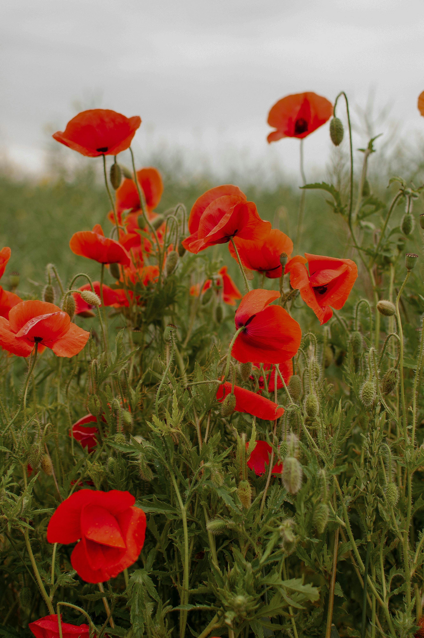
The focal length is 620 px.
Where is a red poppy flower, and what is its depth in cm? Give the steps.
Location: (99, 531)
Edges: (60, 505), (136, 558)
Span in pixels = √((136 − 60)² + (558 − 505)²) = 93 px
Real span ≈ 6.0 cm
Distance = focal length × real span ÷ span in pixels = 620 × 6.0 ÷ 93 = 40.0 cm
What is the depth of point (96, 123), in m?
0.55
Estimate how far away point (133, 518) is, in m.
0.40
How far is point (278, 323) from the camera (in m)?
0.43
